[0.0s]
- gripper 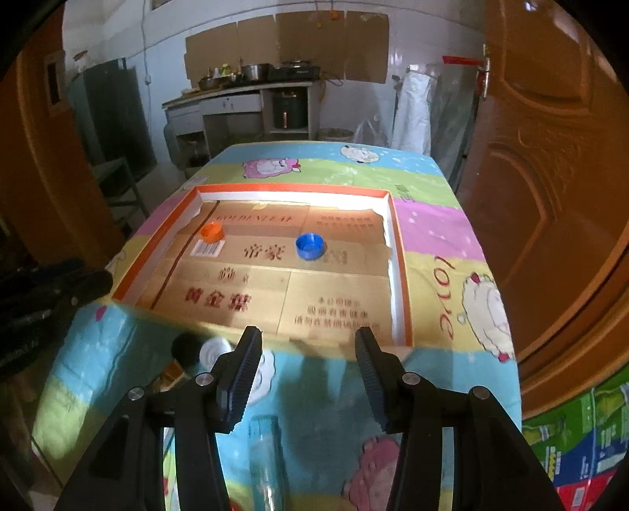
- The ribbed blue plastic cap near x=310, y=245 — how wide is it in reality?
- 3.3 cm
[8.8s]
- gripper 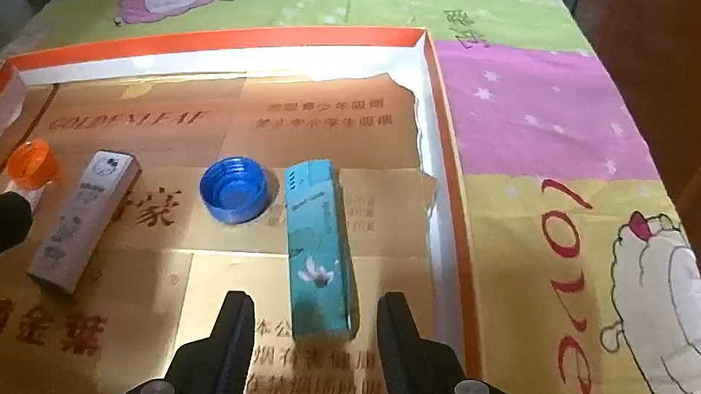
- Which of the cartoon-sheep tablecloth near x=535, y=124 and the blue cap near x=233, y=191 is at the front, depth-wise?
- the blue cap
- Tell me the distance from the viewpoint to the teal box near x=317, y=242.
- 18.1 cm
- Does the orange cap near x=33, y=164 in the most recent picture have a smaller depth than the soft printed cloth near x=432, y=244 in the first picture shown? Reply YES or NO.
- YES
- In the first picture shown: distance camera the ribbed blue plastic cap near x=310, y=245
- 26.7 cm
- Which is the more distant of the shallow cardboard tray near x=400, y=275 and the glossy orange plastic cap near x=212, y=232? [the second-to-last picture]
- the glossy orange plastic cap
